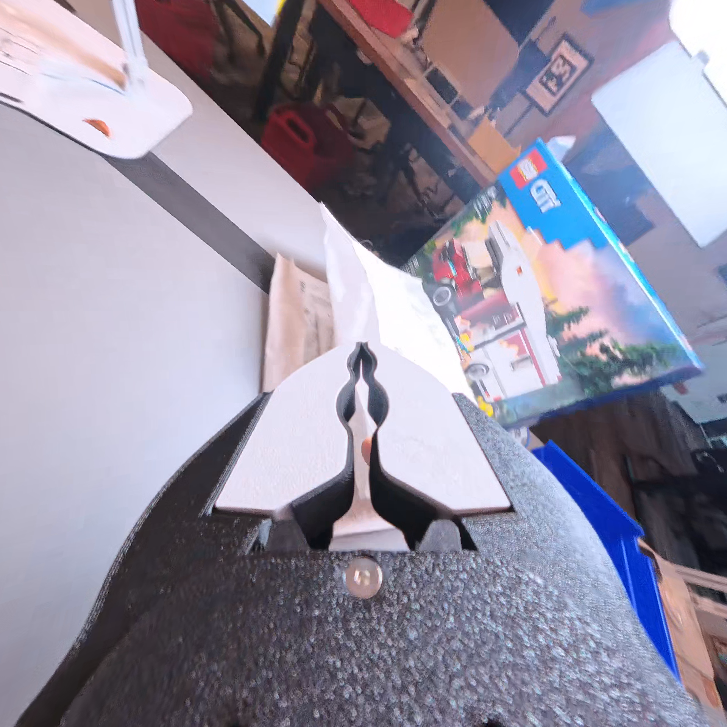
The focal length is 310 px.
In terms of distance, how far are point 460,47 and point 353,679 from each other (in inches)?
65.49

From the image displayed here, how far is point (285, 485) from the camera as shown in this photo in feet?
0.223

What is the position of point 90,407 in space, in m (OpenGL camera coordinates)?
(-0.174, -0.028, -0.194)

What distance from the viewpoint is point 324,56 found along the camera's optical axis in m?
1.450

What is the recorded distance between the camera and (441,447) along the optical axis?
0.077m

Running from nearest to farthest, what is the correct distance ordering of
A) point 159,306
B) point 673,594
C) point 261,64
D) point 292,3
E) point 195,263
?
point 159,306 < point 195,263 < point 673,594 < point 292,3 < point 261,64

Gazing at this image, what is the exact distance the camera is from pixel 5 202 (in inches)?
8.52

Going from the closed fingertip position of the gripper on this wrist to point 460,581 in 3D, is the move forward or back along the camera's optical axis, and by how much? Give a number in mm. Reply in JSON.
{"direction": "back", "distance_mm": 95}

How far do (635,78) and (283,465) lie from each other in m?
0.437

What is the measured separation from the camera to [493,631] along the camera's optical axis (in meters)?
0.044

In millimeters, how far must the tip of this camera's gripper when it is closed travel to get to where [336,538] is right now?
181

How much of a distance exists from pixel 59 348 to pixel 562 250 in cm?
40.7

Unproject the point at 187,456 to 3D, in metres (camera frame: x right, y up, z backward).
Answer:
(-0.122, -0.065, -0.212)

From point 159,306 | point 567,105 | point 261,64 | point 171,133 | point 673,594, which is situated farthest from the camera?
point 261,64

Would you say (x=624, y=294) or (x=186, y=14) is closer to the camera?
(x=624, y=294)

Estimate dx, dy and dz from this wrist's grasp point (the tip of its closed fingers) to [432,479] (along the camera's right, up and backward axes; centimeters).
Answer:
(1.6, -3.5, 7.5)

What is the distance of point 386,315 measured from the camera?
0.258 m

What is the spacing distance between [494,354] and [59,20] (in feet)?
1.834

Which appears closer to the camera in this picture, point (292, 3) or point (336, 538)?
point (336, 538)

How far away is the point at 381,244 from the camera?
1.804 m

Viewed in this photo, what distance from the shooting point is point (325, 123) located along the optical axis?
1.615 meters

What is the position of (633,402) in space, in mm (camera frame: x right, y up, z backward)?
(3042, -438, -3439)

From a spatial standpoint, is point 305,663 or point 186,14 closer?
point 305,663

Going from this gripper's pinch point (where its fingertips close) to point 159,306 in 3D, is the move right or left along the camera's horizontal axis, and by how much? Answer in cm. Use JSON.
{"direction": "left", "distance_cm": 16.4}

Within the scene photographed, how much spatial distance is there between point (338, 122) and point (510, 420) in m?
2.002

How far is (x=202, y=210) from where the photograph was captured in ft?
1.025

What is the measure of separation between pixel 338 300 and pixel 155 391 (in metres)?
0.149
